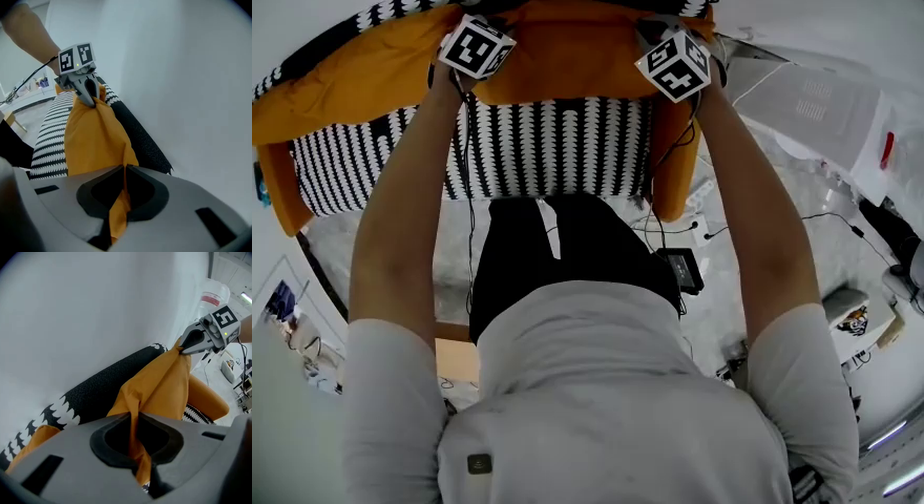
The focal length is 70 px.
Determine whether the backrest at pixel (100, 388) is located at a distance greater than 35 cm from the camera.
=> no
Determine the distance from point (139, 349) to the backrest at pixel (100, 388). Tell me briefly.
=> My estimate is 21.7 cm.
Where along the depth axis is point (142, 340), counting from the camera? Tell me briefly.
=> The camera is 27.2 cm from point (142, 340).
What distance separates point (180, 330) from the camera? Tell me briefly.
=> Approximately 60.2 cm.
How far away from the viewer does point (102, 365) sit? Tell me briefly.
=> Depth: 20.4 cm.
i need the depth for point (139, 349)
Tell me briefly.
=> Depth: 29.2 cm.
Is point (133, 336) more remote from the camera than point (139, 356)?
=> no
